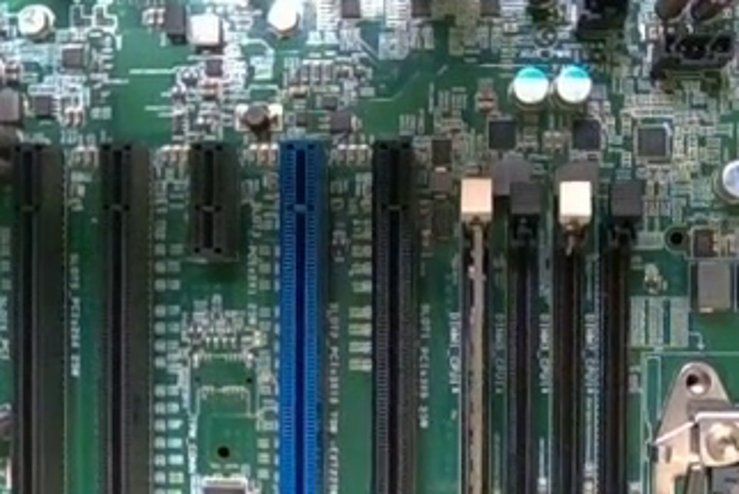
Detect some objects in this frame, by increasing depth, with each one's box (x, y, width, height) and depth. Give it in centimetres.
1. cylindrical capacitor: [551, 64, 41, 49], 19.5 cm
2. cylindrical capacitor: [509, 67, 42, 43], 19.6 cm

